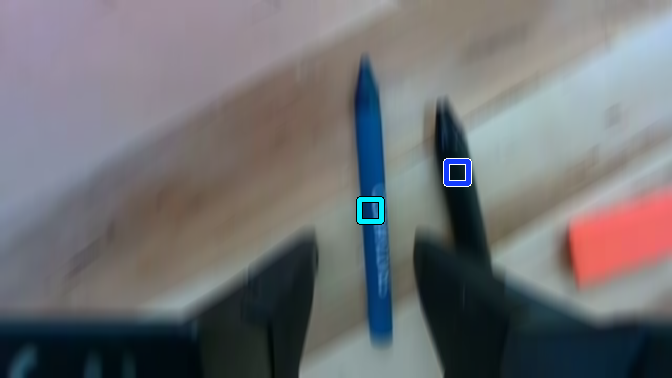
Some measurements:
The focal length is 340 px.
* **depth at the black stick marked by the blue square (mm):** 109
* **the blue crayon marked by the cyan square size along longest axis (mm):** 91
